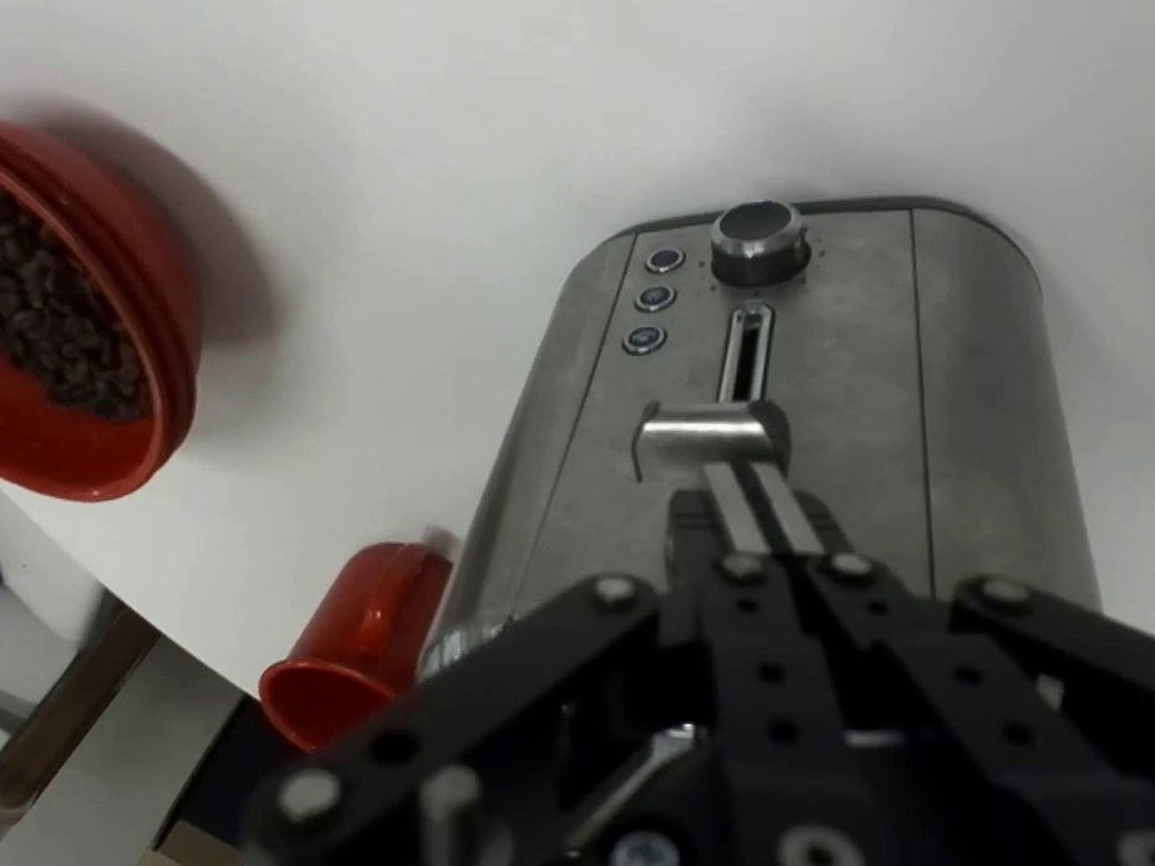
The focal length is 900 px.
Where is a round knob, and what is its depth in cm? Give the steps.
Position in the image: (759, 234)
Edge pixels: (712, 249), (805, 239)
Span in the image = √((805 − 712)² + (249 − 239)²) = 94 px
Physical span ≈ 2.5 cm
Depth = focal length × physical span / span in the image = 900 × 2.5 / 94 = 23.9 cm
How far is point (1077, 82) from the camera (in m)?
0.242
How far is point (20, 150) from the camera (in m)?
0.292
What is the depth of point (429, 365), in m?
0.371
